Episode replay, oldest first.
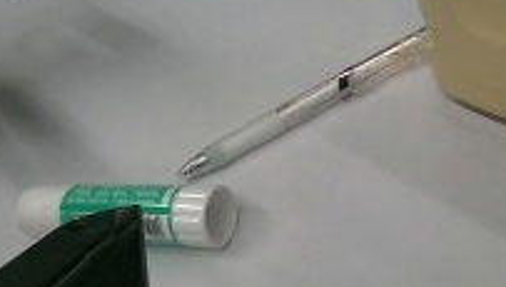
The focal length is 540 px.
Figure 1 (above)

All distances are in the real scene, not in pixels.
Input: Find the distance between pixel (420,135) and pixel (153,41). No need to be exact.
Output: 20cm
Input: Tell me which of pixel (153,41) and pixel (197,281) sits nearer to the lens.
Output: pixel (197,281)
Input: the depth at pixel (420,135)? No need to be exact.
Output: 22cm
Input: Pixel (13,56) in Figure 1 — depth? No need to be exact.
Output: 42cm
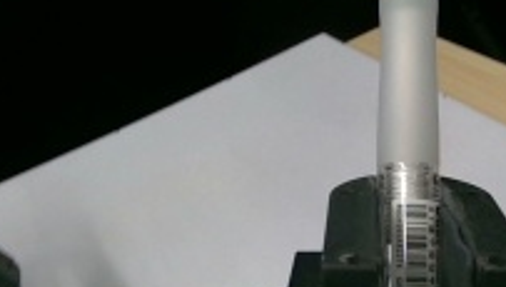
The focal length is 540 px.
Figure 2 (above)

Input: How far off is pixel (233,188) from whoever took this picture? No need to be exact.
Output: 44cm
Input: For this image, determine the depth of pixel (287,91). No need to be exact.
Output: 54cm
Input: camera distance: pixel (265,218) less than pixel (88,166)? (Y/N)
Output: Y
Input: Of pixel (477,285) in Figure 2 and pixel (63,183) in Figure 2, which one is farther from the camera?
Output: pixel (63,183) in Figure 2
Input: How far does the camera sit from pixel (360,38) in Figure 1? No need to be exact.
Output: 28cm
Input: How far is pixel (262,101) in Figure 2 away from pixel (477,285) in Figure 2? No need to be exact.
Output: 48cm
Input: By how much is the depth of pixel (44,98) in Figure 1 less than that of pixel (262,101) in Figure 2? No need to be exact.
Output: 18cm
